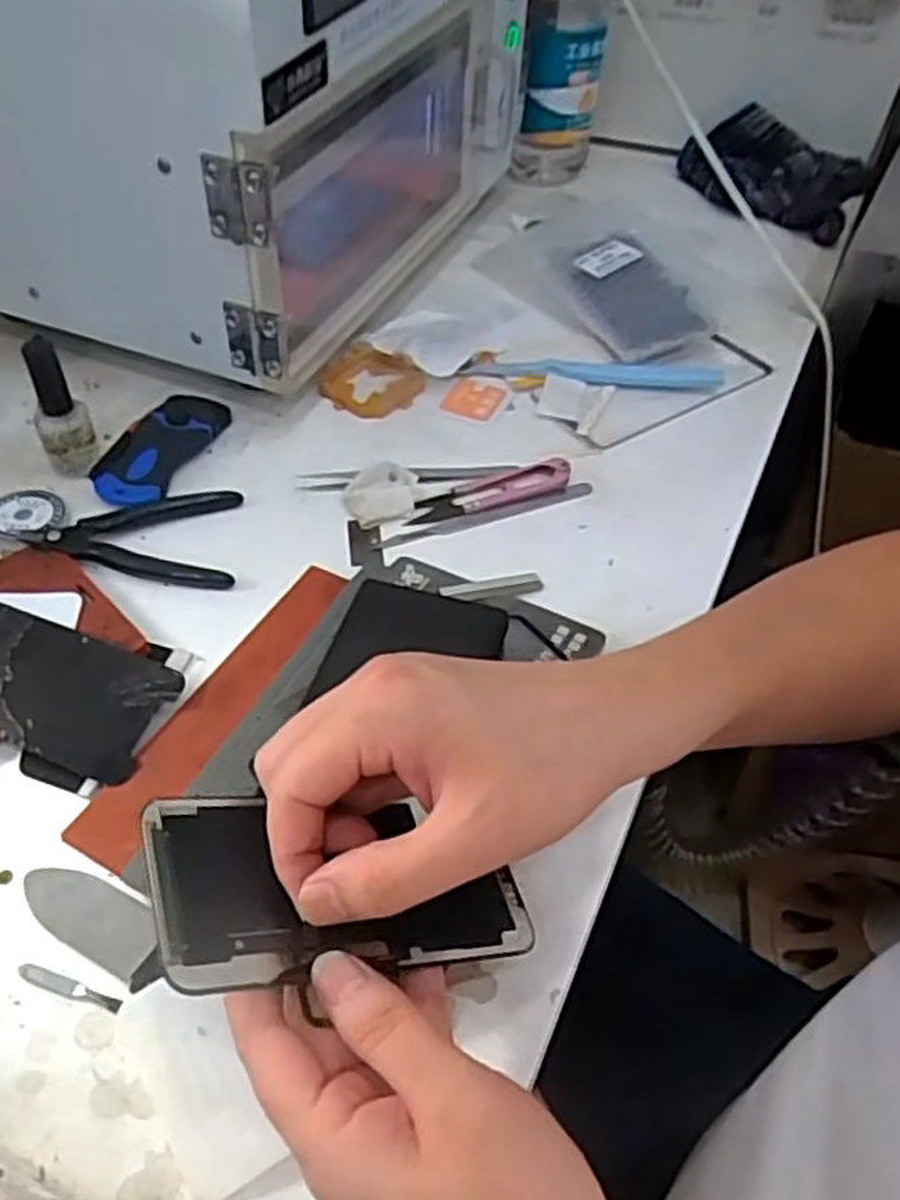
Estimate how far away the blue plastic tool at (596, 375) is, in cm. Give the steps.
Edges: (467, 369), (724, 380)
True span across the view ≈ 16.8 cm
Apparent span = sqrt((724 - 467)^2 + (380 - 369)^2) = 257 px
Focal length ≈ 870 px
Distance from the camera = focal length * true span / apparent span = 870 * 16.8 / 257 = 56.9 cm
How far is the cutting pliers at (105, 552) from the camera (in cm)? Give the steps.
Edges: (21, 538), (242, 496)
True span across the view ≈ 12.7 cm
Apparent span = sqrt((242 - 21)^2 + (538 - 496)^2) = 225 px
Distance from the camera = focal length * true span / apparent span = 870 * 12.7 / 225 = 49.1 cm
